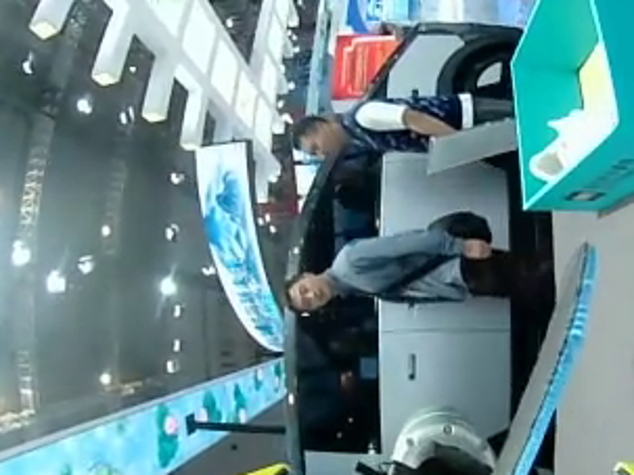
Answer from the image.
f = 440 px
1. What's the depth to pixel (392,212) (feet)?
Estimated at 9.1 feet.
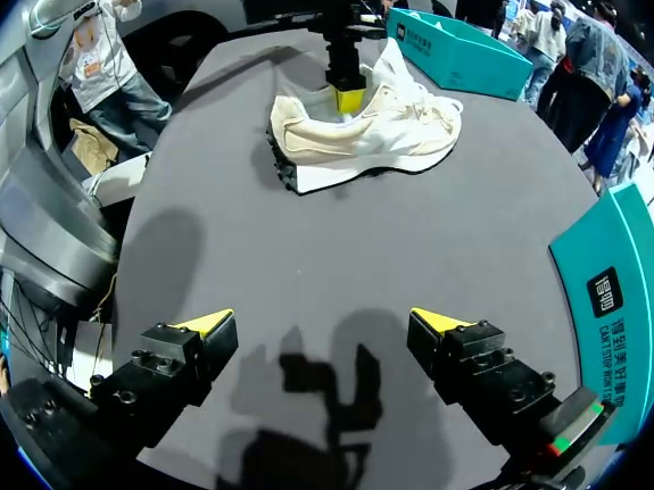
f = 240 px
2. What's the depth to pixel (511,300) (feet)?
Estimated at 0.7 feet.
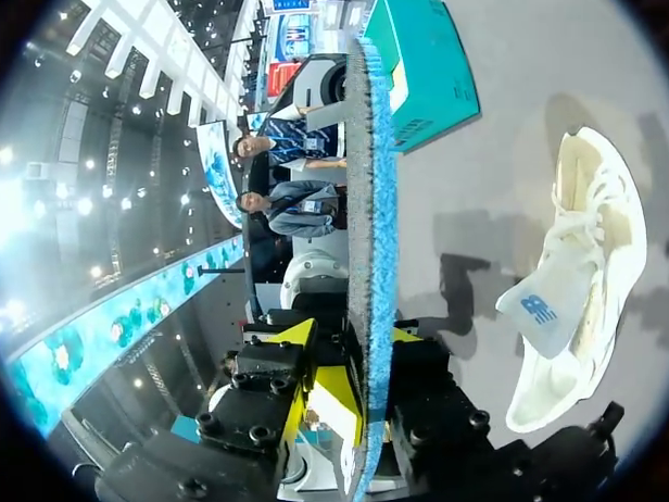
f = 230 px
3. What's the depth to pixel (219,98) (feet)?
Estimated at 18.6 feet.
